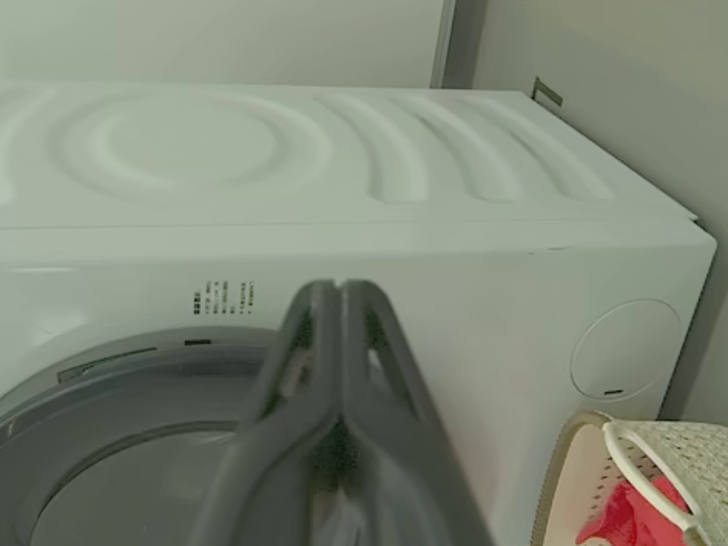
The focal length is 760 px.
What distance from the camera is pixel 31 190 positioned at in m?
0.62

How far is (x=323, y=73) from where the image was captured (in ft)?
3.44

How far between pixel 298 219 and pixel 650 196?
1.047ft

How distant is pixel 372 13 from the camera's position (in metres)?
1.03

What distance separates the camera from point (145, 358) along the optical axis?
0.55m

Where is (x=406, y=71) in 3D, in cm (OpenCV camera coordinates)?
(5.6, -28.2, 108.6)

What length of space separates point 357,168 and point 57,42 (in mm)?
488

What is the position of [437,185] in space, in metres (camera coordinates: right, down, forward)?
(0.062, -0.075, 0.673)

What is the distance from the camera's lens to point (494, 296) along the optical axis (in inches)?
23.25

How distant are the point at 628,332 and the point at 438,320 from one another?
162 mm

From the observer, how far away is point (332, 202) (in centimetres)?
63.8

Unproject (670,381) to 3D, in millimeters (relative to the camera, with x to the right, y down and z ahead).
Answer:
(254, 92, 652)

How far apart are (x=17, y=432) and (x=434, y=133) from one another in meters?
0.48

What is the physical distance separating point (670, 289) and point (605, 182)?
12.7 centimetres

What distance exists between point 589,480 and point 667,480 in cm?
11.2

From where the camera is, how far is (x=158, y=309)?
562mm

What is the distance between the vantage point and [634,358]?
0.64 metres

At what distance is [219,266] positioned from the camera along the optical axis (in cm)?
55.9
